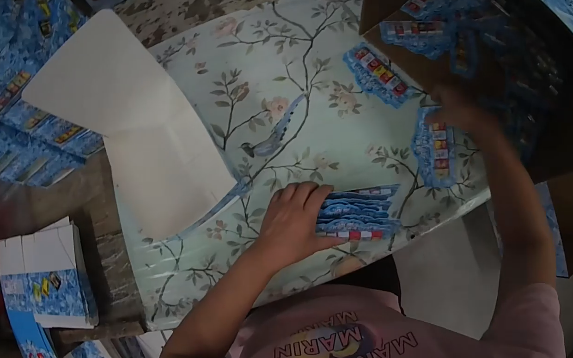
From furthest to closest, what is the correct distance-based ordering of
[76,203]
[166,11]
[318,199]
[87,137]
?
[166,11] > [76,203] > [87,137] > [318,199]

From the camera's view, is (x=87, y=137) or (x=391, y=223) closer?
(x=391, y=223)

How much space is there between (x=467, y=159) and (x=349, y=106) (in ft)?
0.82

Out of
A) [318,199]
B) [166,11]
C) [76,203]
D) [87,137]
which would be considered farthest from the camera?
[166,11]

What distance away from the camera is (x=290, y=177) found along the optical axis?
0.48m

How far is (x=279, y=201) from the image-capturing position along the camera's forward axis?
1.326ft

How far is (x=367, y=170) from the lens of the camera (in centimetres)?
47.2

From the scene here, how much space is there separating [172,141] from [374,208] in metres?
0.36

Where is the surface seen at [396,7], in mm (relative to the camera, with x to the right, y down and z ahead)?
(235, -368, 500)

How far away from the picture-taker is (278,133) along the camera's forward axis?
0.50 m

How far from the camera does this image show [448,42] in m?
0.47

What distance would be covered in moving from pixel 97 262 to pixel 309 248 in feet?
1.45

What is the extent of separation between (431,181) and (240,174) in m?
0.34

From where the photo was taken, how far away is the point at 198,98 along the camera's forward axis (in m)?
0.52

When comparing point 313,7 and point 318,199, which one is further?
point 313,7

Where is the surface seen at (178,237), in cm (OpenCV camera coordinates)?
(-19.2, 10.6, 47.4)

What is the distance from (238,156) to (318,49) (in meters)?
0.26

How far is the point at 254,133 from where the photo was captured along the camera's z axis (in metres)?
0.50

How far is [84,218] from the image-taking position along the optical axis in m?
0.49

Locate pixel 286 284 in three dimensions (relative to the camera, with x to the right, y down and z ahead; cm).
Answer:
(-0.1, 17.3, 44.3)

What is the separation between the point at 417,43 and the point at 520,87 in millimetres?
257

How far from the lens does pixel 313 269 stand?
443 millimetres

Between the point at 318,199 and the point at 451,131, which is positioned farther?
the point at 451,131
